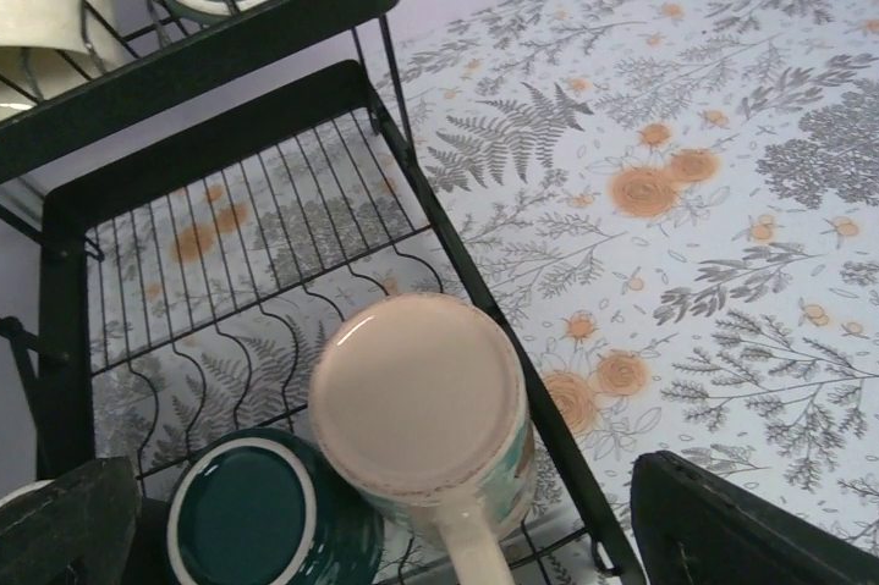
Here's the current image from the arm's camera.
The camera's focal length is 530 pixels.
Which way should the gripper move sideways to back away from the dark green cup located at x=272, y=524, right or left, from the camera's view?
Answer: Right.
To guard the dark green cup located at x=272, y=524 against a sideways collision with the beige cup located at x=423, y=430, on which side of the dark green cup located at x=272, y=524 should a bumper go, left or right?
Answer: Right.
